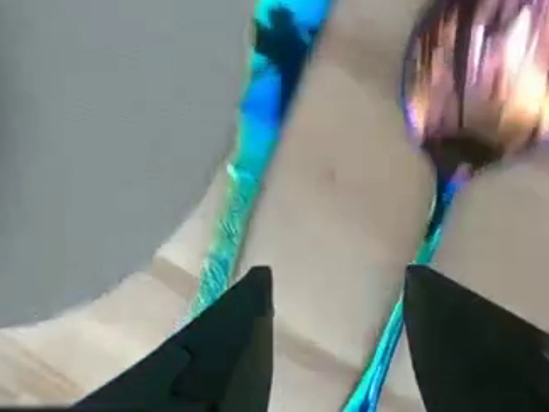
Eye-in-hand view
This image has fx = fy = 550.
What distance is point (358, 194) from the camera at (centimetres)?
Looks like 17 cm.
If I'm looking through this camera, how far away is the spoon near (495, 70) (centimetres)?
14 cm.
how far away is point (107, 22) from the camera in this shot
(Unit: centimetres)
Point (107, 22) sits about 18 cm away.
What's the depth of point (405, 170) in this frame (centimetres)?
It's roughly 17 cm from the lens.
Which of these two is further from the camera: point (332, 260), point (268, 345)?
Point (332, 260).
What depth does the camera see point (434, 221) at (centimetres)?
Roughly 17 cm from the viewpoint.
what depth is point (317, 5) at
(Unit: centimetres)
16 cm from the camera.
